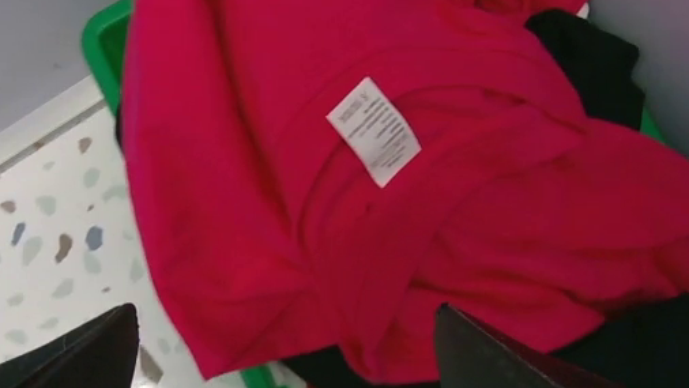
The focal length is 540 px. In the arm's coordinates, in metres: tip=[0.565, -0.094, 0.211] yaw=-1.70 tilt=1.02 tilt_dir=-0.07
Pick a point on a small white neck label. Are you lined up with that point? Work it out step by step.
Small white neck label: at (366, 120)
Going straight down, the gripper lands at: (309, 324)
Offset right in the image: about 0.028 m
Offset up in the image: about 0.081 m
Image right, in the arm's axes = (cos(yaw), sin(yaw)) = (cos(-1.70), sin(-1.70)) = (-0.129, -0.992)
Image up, in the arm's axes = (-sin(yaw), cos(yaw)) = (0.992, -0.129)
Move = offset right * image right + offset up * image up = 0.028 * (-0.129, -0.992) + 0.081 * (0.992, -0.129) = (0.077, -0.038) m
New position = tip + move = (0.565, -0.094) + (0.077, -0.038) = (0.642, -0.132) m
Length of the move = sqrt(0.077^2 + (-0.038)^2) = 0.086 m
Lined up (within 0.02 m)? 0.086 >= 0.02, so no
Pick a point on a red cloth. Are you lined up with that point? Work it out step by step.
Red cloth: at (539, 218)
Going straight down, the gripper lands at: (309, 324)
Offset right in the image: about 0.110 m
Offset up in the image: about 0.049 m
Image right, in the arm's axes = (cos(yaw), sin(yaw)) = (cos(-1.70), sin(-1.70)) = (-0.129, -0.992)
Image up, in the arm's axes = (-sin(yaw), cos(yaw)) = (0.992, -0.129)
Move = offset right * image right + offset up * image up = 0.110 * (-0.129, -0.992) + 0.049 * (0.992, -0.129) = (0.034, -0.115) m
New position = tip + move = (0.565, -0.094) + (0.034, -0.115) = (0.599, -0.209) m
Length of the move = sqrt(0.034^2 + (-0.115)^2) = 0.120 m
Lined up (within 0.02 m)? 0.120 >= 0.02, so no
